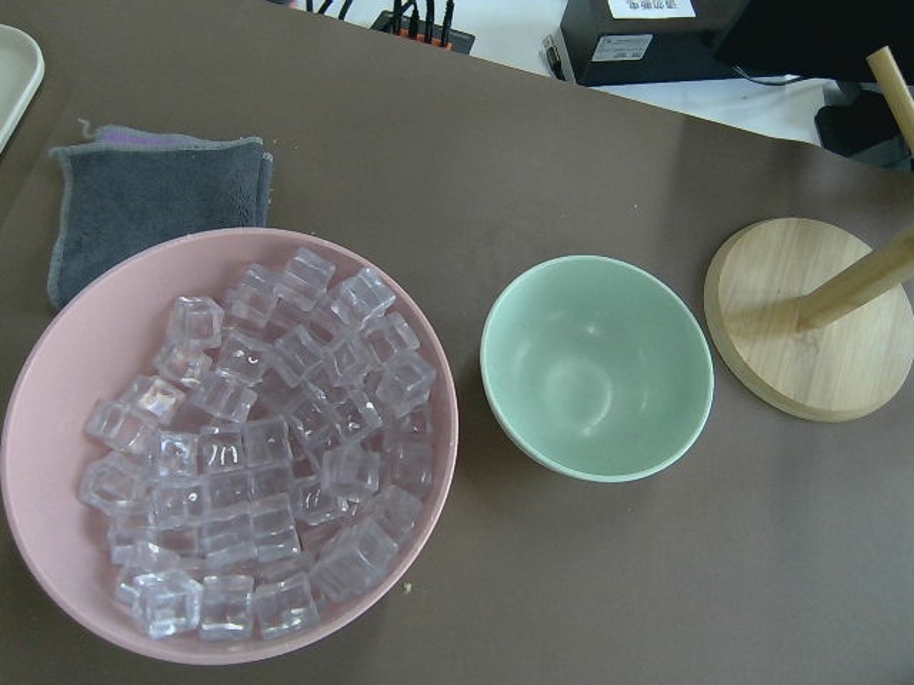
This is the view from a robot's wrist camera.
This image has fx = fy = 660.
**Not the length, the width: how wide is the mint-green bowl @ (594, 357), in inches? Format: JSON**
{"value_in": 5.3}

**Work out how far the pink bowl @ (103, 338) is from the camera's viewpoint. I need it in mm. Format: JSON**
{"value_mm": 329}

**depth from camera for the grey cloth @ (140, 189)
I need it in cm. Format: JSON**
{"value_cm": 42.8}

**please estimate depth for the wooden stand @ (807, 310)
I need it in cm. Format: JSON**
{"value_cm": 44.3}

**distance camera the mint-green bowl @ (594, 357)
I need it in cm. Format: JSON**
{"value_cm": 41.9}

